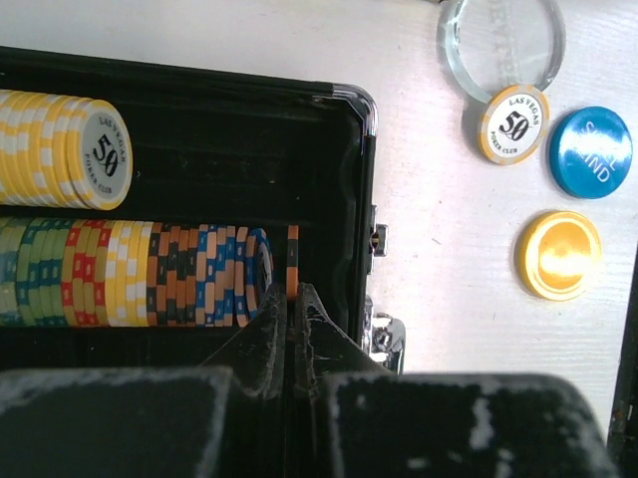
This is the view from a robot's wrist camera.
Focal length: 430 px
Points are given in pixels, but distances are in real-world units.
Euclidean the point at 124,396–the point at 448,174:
0.212 metres.
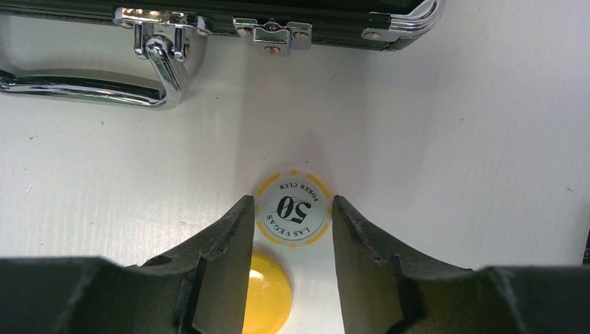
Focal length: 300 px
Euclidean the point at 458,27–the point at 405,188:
0.081 metres.
